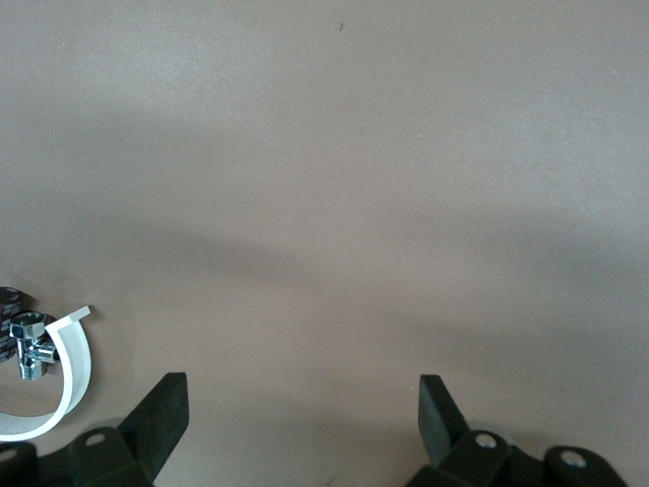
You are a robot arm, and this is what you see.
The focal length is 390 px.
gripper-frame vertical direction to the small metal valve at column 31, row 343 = down
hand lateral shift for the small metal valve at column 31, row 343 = 0.243 m left
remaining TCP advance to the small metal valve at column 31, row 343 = 0.166 m
